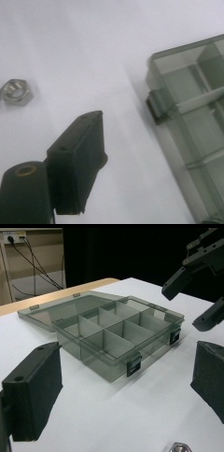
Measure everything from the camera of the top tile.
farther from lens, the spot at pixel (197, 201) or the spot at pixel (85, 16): spot at pixel (85, 16)
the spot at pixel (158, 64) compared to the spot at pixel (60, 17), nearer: spot at pixel (158, 64)
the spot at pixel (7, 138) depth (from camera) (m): 0.20
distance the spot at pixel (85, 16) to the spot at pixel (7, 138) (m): 0.14
